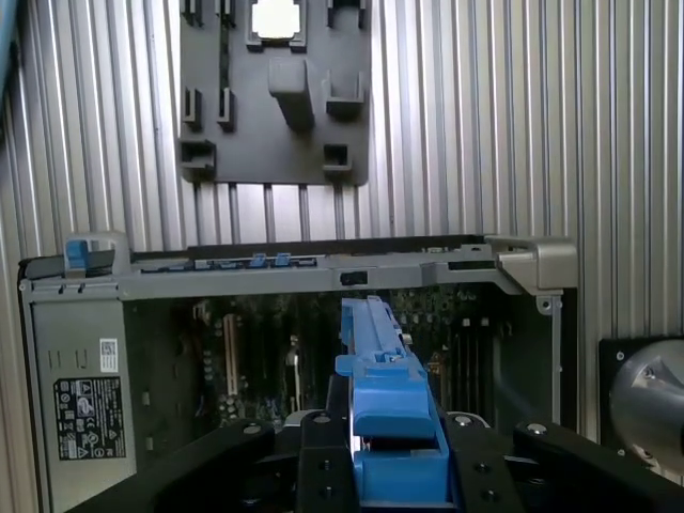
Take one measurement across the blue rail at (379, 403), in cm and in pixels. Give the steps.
True size ≈ 2.1 cm
Opposite edges: (351, 409), (431, 394)
Apparent size = √((431 − 351)² + (409 − 394)²) = 81 px
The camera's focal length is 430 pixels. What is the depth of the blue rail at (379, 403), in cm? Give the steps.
Depth = focal length × true size ÷ apparent size = 430 × 2.1 ÷ 81 = 11.1 cm
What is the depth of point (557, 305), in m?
0.324
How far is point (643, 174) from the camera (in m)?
0.486
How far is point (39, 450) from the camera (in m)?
0.322
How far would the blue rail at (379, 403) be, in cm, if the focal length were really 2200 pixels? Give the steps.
Depth = focal length × true size ÷ apparent size = 2200 × 2.1 ÷ 81 = 57.0 cm
